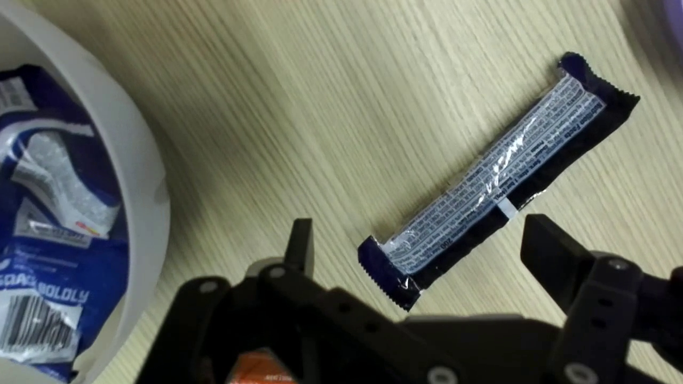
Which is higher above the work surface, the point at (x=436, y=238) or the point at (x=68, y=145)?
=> point at (x=68, y=145)
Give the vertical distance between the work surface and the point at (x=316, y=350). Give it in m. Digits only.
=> 0.137
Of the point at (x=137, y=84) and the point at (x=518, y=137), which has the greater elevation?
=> point at (x=518, y=137)
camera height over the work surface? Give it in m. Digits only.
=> 0.221
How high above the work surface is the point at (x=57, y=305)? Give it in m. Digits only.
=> 0.059
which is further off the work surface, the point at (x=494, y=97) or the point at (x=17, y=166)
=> point at (x=17, y=166)
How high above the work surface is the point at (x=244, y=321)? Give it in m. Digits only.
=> 0.124
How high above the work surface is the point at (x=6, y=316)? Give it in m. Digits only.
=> 0.063
